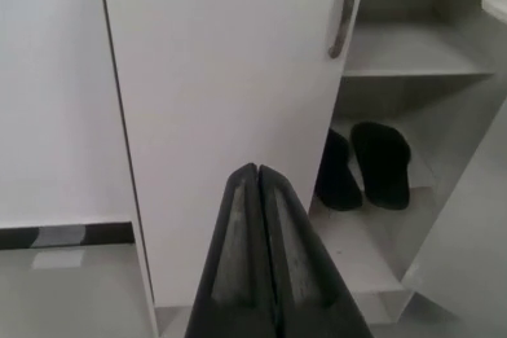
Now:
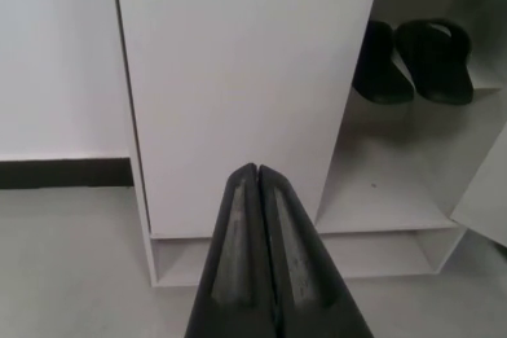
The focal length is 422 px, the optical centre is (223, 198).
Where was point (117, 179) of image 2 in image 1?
[121, 239]
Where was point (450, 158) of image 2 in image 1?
[402, 233]
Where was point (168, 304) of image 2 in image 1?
out of view
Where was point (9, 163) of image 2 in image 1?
[28, 230]
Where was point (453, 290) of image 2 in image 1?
[407, 337]
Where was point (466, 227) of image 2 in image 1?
[414, 290]
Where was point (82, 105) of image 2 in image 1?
[91, 184]
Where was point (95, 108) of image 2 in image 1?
[102, 186]
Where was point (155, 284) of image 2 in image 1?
out of view
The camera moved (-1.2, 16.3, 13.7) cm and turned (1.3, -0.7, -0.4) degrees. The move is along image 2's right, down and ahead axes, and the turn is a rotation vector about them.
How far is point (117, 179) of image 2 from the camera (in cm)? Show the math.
Same point in image 1: (121, 239)
Lens distortion: small
With the camera's turn undone = (121, 239) rotated by (-1.3, 0.7, 0.4) degrees = (126, 248)
Disparity in y = 248 − 179 = 69 px
Pixels from centre = 248 − 198 = 50 px
Depth = (focal length × move down − pixels from centre × move ahead) / disparity = (422 × 16.3 − 50 × 13.7) / 69 = (6878.6 − 685) / 69 = 6193.6 / 69 = 89.8 cm
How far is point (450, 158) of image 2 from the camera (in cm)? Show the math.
Same point in image 1: (402, 233)
Lens distortion: small
With the camera's turn undone = (402, 233) rotated by (-1.3, 0.7, 0.4) degrees = (408, 244)
Disparity in y = 244 − 158 = 86 px
Pixels from centre = 244 − 198 = 46 px
Depth = (focal length × move down − pixels from centre × move ahead) / disparity = (422 × 16.3 − 46 × 13.7) / 86 = (6878.6 − 630.2) / 86 = 6248.4 / 86 = 72.7 cm
